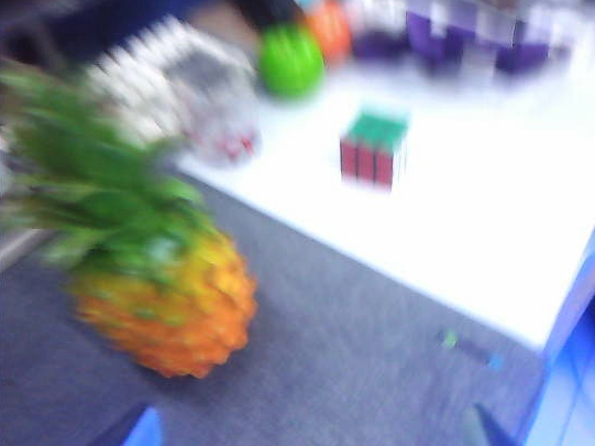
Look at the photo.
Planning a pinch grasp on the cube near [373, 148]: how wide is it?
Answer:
5.2 centimetres
